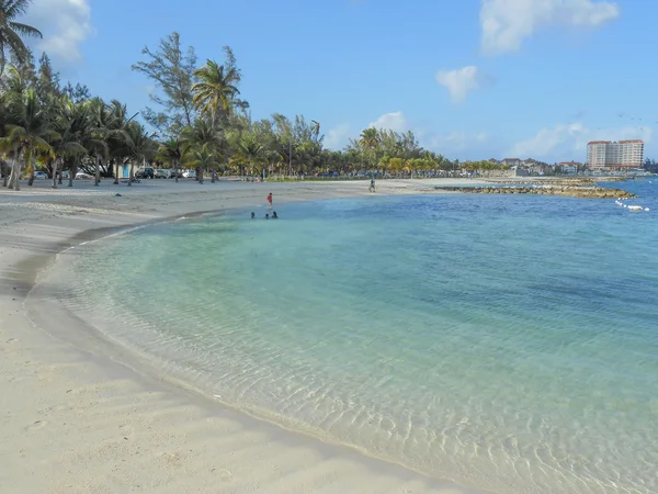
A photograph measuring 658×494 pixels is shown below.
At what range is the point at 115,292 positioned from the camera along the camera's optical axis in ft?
35.6

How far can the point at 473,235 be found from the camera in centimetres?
2484

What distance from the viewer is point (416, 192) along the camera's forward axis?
74188 mm

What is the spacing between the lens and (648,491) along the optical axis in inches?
164

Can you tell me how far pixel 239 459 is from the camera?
13.5 ft

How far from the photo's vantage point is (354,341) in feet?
26.2

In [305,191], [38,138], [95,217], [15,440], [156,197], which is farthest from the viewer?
[305,191]

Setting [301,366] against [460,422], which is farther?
[301,366]

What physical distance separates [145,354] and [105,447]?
2943 millimetres

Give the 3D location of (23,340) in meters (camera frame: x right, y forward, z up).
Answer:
(-4.12, 6.87, -1.27)

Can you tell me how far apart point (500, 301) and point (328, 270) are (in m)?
5.10

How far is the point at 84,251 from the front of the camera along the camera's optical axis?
16.1 metres

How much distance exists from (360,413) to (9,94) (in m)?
33.3

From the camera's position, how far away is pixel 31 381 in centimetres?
545

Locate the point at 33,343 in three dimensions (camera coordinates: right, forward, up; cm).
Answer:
(-397, 683, -129)

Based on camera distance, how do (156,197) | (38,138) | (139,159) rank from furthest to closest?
(139,159) > (156,197) > (38,138)

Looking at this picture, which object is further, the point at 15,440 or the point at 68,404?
the point at 68,404

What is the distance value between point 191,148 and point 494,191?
47764 mm

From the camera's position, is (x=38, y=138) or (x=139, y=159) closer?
(x=38, y=138)

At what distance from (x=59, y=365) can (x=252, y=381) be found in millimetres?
2288

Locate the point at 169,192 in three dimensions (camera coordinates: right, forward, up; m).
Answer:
(-11.99, 38.25, 4.08)

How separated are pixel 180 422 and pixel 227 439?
1.89 ft

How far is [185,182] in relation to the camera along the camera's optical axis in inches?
2157
